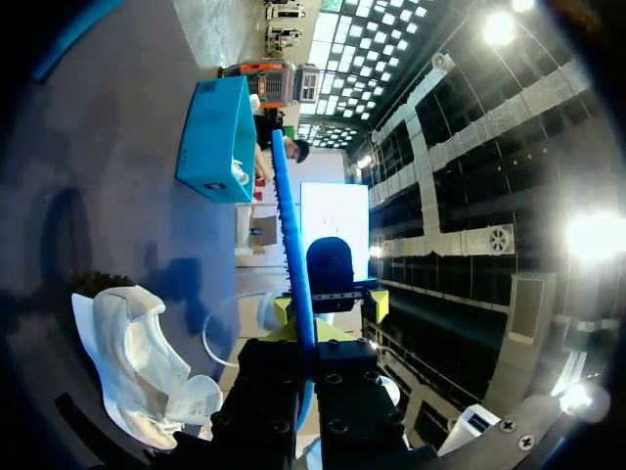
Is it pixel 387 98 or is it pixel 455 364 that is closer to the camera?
pixel 455 364

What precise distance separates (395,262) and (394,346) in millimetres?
2596

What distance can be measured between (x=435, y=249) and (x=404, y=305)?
1824mm

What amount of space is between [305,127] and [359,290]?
720.7 centimetres

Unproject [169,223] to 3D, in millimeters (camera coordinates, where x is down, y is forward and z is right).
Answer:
(-34, 375, -309)

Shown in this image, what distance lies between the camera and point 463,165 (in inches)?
126.50

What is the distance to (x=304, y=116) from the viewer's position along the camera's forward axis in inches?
237.76

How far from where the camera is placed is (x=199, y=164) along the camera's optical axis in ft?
1.286

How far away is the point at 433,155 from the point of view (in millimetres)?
3905

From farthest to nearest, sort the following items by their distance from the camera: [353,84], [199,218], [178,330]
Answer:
1. [353,84]
2. [199,218]
3. [178,330]

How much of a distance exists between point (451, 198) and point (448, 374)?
13.123ft

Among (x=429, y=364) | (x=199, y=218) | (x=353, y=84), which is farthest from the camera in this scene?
(x=353, y=84)

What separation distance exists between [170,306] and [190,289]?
11.8 centimetres

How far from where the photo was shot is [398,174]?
525.8 centimetres

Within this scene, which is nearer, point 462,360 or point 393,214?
point 462,360

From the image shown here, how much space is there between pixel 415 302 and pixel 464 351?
2088 mm

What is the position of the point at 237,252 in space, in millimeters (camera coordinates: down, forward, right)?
(119, 1873, -702)

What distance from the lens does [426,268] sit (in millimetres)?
4589

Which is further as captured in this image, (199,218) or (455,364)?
(455,364)

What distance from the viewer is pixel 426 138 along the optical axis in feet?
13.210

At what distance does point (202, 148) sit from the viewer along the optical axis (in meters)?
0.392

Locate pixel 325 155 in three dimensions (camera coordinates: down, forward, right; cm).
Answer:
(-115.7, 267.8, 19.0)

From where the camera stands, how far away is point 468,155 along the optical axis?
119.42 inches
